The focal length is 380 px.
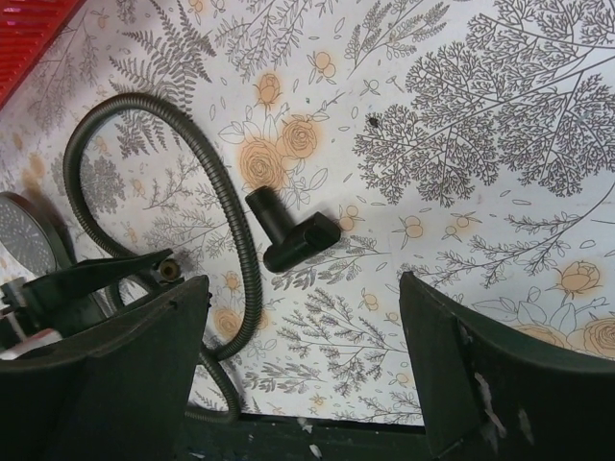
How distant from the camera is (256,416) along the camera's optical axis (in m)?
0.41

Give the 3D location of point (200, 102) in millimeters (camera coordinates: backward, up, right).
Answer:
(-291, 102, -83)

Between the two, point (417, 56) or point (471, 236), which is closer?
point (417, 56)

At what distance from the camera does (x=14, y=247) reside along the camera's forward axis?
0.49 m

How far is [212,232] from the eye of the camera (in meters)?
0.34

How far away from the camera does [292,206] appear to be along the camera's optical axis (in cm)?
28.3

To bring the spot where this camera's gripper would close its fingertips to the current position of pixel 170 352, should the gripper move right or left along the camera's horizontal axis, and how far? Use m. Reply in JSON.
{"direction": "left", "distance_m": 0.038}

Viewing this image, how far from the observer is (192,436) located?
1.647ft

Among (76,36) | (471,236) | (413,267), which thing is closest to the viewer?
(471,236)

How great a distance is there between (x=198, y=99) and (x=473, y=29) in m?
0.20

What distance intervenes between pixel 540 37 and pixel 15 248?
0.59 m

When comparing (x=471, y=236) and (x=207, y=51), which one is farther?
(x=207, y=51)

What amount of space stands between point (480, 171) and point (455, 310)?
0.436ft

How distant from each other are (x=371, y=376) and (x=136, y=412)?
0.25m

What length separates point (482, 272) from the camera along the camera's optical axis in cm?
23.0

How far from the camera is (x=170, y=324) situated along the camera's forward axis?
10.7 cm

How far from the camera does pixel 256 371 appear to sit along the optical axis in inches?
14.92

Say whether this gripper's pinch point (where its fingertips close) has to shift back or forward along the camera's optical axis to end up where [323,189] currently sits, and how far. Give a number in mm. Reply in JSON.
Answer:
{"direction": "forward", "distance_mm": 116}

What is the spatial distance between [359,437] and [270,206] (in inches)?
8.93

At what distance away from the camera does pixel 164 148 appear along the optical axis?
328mm

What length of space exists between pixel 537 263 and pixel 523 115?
83 mm

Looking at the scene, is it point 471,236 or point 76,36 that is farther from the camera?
point 76,36

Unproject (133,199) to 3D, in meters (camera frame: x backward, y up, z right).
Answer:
(-0.377, 0.036, -0.175)

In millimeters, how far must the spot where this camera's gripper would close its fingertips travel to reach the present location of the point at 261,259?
173

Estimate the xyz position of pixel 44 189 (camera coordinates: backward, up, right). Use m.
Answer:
(-0.459, 0.055, -0.324)

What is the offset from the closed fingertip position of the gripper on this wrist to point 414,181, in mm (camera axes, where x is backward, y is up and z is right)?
(-82, 52, 67)

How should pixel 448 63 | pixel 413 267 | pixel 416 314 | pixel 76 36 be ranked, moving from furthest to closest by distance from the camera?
pixel 76 36, pixel 413 267, pixel 448 63, pixel 416 314
